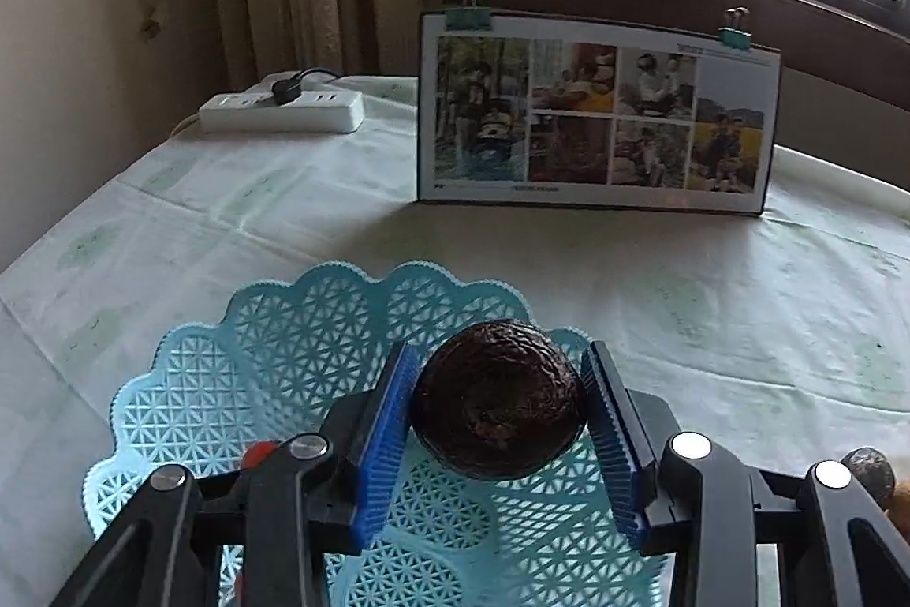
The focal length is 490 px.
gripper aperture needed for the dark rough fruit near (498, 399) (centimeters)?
3.9 cm
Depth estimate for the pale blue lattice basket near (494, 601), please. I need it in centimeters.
14.9 cm
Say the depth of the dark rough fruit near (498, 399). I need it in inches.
4.2 in
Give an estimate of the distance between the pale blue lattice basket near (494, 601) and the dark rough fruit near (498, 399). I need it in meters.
0.113 m
